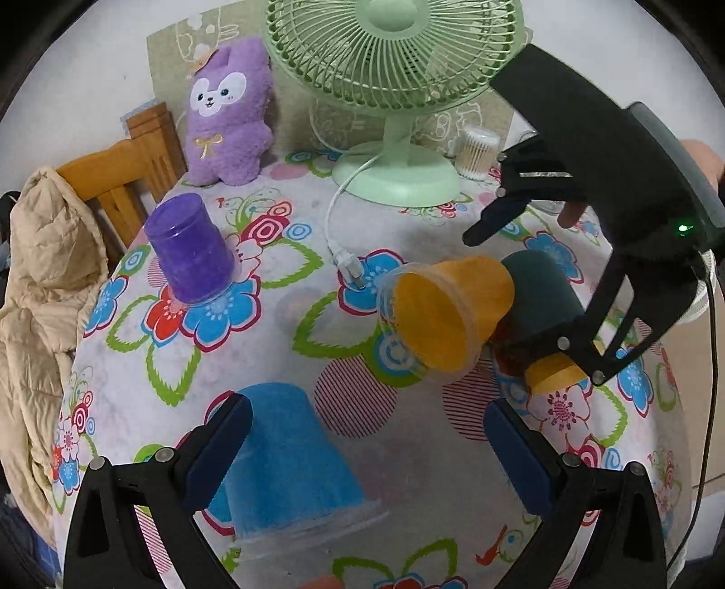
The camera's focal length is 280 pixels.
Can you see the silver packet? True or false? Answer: false
Give a pixel on a purple cup, and its distance along the optical axis in cm. Answer: (193, 249), 17.7 centimetres
How far is the blue cup near (290, 458) from me, looking through this camera? Answer: As far as I can tell, the blue cup near (290, 458) is 10.1 centimetres from the camera.
What's the camera depth reading for the green desk fan near (399, 82)? Answer: The estimated depth of the green desk fan near (399, 82) from the camera is 16.4 centimetres.
